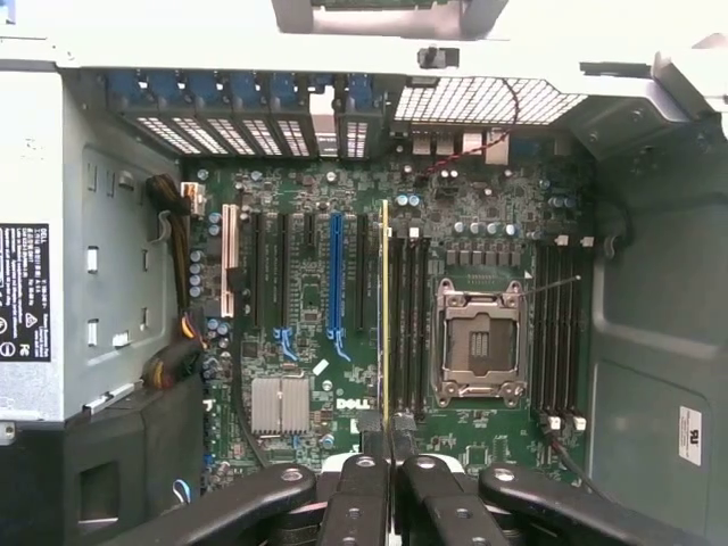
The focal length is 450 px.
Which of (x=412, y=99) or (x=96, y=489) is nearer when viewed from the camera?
(x=96, y=489)

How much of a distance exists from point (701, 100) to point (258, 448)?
1.159 feet

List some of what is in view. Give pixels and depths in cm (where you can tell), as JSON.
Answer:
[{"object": "empty processor socket", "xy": [480, 341], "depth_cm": 35.8}, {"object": "ram", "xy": [386, 320]}]

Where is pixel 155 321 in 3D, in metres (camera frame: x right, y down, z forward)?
(-0.144, 0.030, 0.310)

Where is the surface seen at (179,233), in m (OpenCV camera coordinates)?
(-0.136, -0.033, 0.331)

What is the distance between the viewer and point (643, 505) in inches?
11.76

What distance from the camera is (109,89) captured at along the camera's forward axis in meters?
0.238

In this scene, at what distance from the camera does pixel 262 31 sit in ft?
1.192

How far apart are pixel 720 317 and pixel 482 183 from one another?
0.593 feet

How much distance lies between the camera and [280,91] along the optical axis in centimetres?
23.3

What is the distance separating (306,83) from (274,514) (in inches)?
8.41

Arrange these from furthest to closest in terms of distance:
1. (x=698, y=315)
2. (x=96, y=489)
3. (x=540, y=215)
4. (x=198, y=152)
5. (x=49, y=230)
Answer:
(x=540, y=215), (x=198, y=152), (x=698, y=315), (x=96, y=489), (x=49, y=230)

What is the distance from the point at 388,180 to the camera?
355 millimetres

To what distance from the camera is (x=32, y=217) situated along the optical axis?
205mm

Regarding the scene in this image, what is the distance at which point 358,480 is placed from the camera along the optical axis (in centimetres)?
10.0

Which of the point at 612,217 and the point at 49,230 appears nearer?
the point at 49,230

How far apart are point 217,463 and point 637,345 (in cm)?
32.8

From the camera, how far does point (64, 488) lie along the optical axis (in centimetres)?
20.9
